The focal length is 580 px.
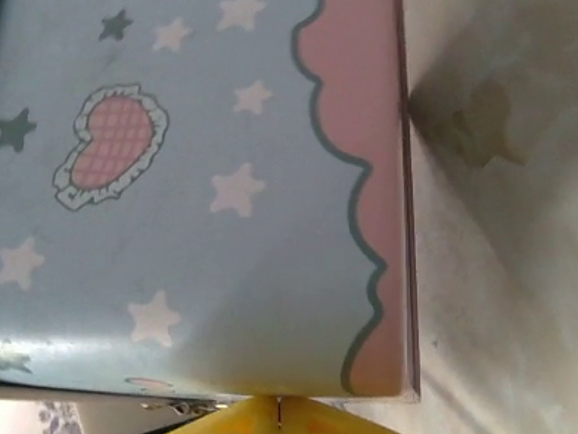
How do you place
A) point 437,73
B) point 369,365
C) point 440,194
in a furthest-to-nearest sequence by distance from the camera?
point 440,194 > point 437,73 > point 369,365

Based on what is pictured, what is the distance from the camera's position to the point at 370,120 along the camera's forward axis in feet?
0.256

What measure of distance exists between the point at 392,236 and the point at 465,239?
15.6 cm

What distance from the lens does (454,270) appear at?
0.775 ft

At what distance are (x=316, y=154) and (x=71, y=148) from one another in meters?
0.039

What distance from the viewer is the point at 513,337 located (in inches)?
7.73

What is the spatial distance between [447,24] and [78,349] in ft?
0.546

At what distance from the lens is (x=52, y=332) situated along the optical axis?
8.1 centimetres

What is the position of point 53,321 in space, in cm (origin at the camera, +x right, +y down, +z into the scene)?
(-3.3, 1.5, 8.1)

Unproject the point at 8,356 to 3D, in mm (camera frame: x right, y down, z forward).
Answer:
(-40, 20, 83)

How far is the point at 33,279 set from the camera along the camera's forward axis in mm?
83

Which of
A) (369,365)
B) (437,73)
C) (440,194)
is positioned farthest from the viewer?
(440,194)

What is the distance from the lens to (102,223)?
0.083 meters

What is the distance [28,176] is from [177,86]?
0.088ft

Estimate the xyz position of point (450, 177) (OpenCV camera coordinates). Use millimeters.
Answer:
(62, -15, 222)

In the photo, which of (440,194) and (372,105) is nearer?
(372,105)

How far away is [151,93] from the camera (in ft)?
0.287

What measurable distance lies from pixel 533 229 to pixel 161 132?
0.412 feet

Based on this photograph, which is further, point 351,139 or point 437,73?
point 437,73

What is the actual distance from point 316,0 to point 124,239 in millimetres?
44

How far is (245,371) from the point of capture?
75 mm

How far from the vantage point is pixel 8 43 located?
0.317 ft

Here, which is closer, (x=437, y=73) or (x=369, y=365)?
(x=369, y=365)
